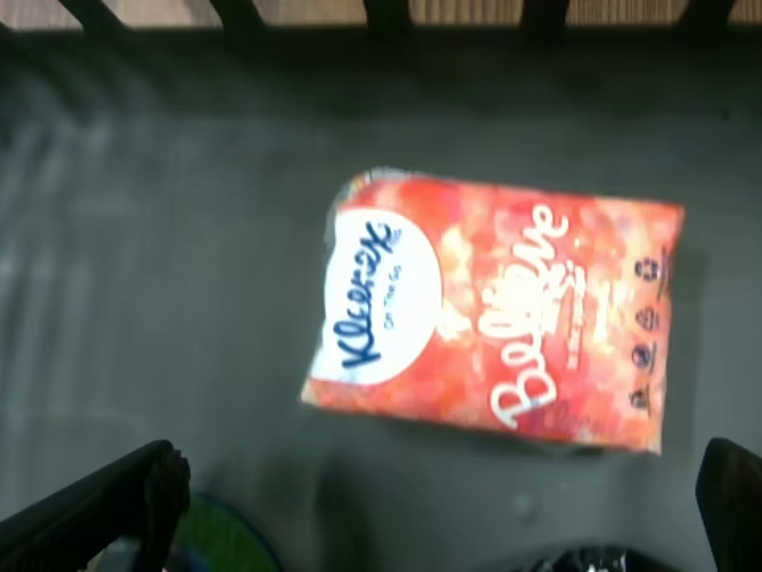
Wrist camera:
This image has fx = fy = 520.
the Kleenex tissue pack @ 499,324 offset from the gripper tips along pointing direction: 17 millimeters
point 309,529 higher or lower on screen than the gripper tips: lower
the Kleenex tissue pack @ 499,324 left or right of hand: right
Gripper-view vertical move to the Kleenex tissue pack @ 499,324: up
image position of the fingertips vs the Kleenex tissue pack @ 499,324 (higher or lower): lower
